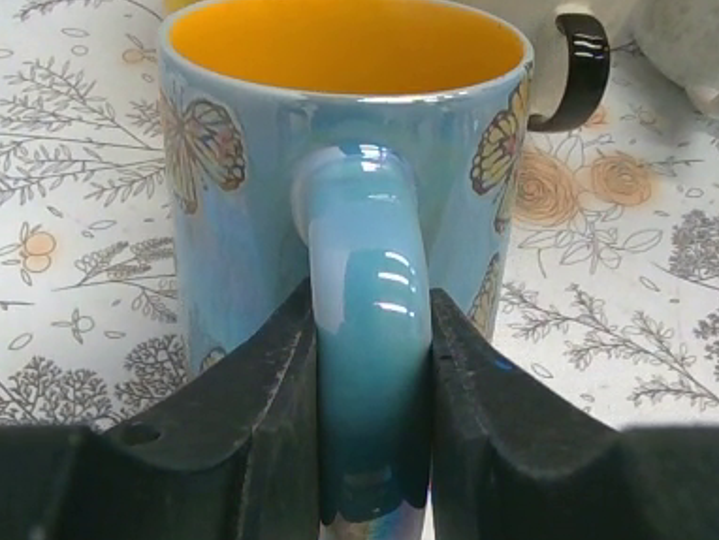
Estimate the distance that separates the point at [527, 53] and the point at [535, 298]. [millimeters] Use a full sentence.
Answer: Measured point to point, the point at [527, 53] and the point at [535, 298] are 139 millimeters apart.
The point at [373, 444] — depth? [millimeters] Use a full sentence.
Answer: Seen from the camera, the point at [373, 444] lies at a depth of 116 millimeters.
Tell me if the point at [565, 305] is nearer to the camera than 500 millimeters. Reply YES or NO.
Answer: YES
how far away is the point at [535, 298] from the camera in this shot
[millimeters] Use a full sentence.
Answer: The camera's distance to the point at [535, 298] comes out to 277 millimeters.
What's the distance to the point at [448, 189] from the camera position? [millimeters] Use a full sentence.
Answer: The depth at the point at [448, 189] is 142 millimeters.
If I'm looking through this camera, how far away is the point at [527, 53]? [millimeters] Use a full sentence.
Answer: The point at [527, 53] appears at a camera distance of 153 millimeters.
Quick sanity check: the point at [635, 145] more than 600 millimeters out from the camera? Reply YES or NO.
Answer: NO
The point at [149, 271] — depth? [millimeters] Use a full sentence.
Answer: The camera is separated from the point at [149, 271] by 263 millimeters.
